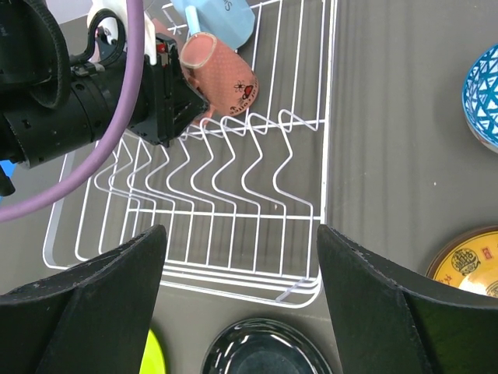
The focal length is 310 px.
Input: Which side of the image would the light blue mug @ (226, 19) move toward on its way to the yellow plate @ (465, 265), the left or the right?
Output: right
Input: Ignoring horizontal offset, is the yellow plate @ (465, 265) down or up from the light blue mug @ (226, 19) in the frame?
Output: down
